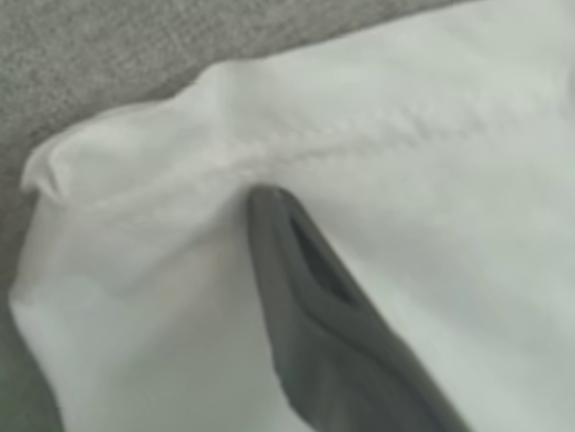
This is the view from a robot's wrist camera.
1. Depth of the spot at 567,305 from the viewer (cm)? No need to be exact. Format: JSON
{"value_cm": 11}
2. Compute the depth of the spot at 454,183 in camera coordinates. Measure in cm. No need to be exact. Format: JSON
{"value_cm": 10}
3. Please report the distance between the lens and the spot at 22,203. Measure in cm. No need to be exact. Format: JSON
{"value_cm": 8}
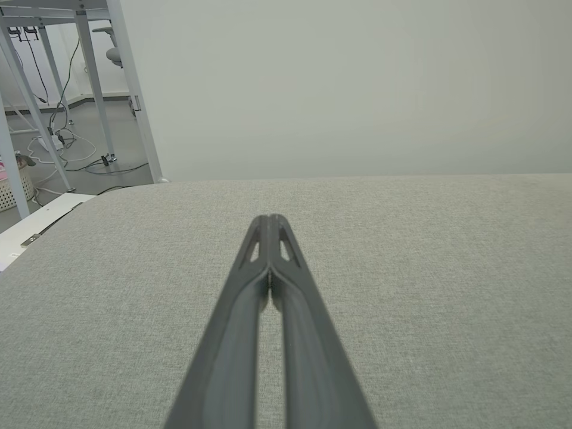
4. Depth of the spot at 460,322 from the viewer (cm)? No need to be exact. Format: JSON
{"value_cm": 25}
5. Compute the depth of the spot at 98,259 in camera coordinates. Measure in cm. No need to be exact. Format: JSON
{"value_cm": 31}
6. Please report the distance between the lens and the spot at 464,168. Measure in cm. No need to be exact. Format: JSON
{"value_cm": 71}
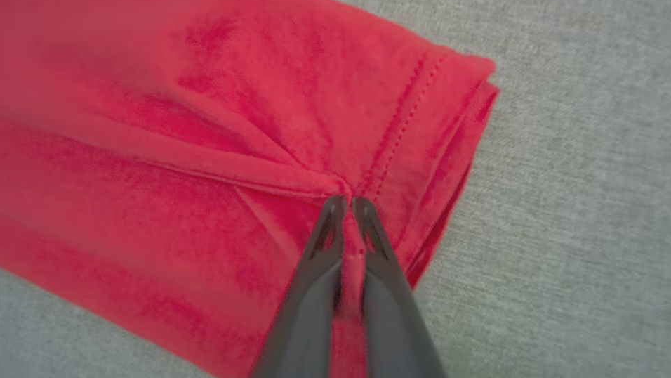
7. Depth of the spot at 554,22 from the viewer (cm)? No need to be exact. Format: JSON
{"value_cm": 11}
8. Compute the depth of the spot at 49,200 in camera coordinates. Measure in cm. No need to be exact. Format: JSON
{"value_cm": 13}
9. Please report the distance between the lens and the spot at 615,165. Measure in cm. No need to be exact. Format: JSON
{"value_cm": 11}
